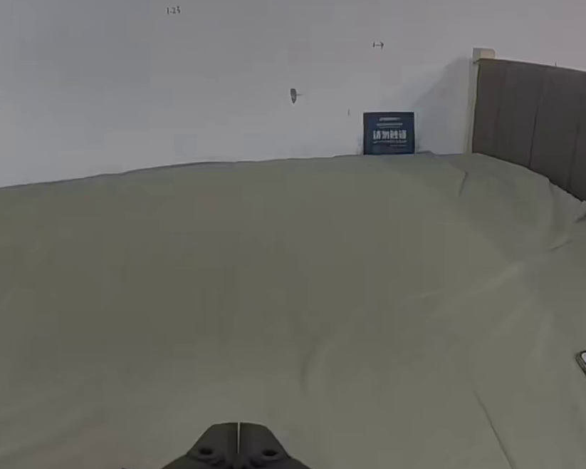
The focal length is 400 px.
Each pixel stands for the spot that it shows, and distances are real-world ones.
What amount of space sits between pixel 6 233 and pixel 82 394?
569mm

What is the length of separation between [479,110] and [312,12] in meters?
0.595

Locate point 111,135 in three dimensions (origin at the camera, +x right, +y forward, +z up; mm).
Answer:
(-558, 1151, 316)

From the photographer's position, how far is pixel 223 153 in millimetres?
1237

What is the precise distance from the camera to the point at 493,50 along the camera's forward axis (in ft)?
3.833

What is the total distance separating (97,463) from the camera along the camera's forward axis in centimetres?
28.6

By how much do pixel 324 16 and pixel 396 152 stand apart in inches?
19.62

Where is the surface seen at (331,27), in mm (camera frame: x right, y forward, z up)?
(129, 1128, 623)

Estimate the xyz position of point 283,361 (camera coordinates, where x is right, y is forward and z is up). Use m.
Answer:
(-0.008, 0.416, -0.134)

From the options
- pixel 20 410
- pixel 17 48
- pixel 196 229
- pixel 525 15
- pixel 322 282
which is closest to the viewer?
pixel 20 410

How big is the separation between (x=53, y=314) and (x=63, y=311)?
0.016 meters

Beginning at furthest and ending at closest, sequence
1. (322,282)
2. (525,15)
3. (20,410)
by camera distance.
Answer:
(525,15)
(322,282)
(20,410)

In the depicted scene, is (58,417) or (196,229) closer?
(58,417)

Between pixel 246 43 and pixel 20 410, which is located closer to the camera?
pixel 20 410

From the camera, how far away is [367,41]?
3.806 ft

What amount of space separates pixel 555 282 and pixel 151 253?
0.635m

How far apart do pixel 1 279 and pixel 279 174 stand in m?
0.691

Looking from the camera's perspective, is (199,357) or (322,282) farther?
(322,282)

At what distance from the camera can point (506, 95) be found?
40.45 inches

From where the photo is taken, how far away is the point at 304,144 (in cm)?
126.7

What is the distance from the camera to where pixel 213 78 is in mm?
1138

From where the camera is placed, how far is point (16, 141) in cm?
109.8

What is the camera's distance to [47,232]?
0.720 m
